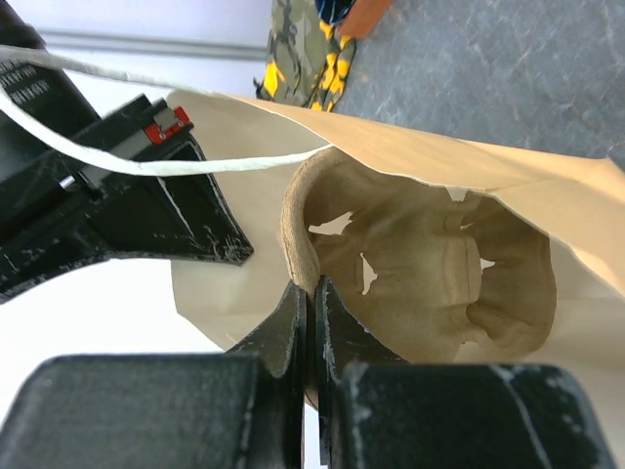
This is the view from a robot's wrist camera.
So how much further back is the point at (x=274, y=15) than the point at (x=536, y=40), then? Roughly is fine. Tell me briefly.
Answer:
40 cm.
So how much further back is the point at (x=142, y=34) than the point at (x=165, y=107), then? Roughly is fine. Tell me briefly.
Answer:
64 cm.
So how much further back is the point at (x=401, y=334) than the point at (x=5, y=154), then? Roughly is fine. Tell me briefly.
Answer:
5 cm.
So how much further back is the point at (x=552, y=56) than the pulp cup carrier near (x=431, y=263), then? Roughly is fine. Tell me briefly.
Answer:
16 cm.
